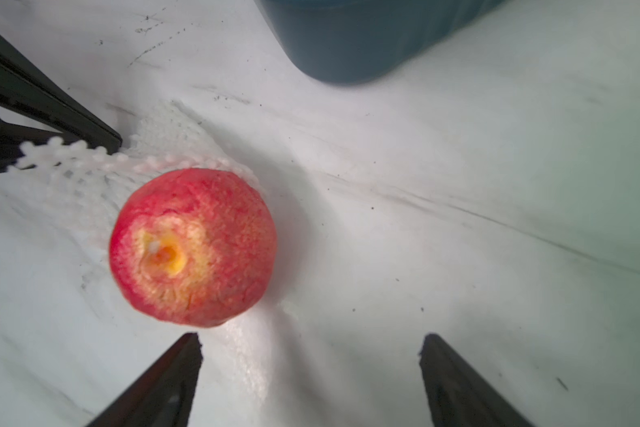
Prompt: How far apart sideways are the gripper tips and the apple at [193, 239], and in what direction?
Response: left by 4.1 cm

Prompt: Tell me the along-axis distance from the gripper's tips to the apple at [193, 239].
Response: ~1.6 cm

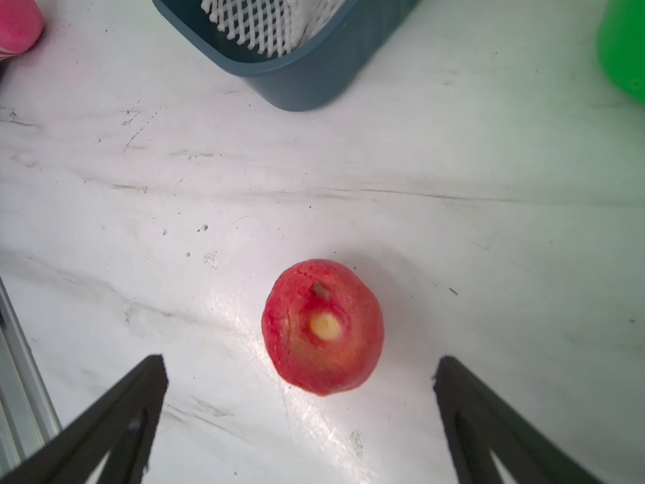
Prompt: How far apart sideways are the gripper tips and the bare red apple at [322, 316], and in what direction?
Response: right by 0.8 cm

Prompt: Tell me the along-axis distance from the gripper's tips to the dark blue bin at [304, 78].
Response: ~11.8 cm

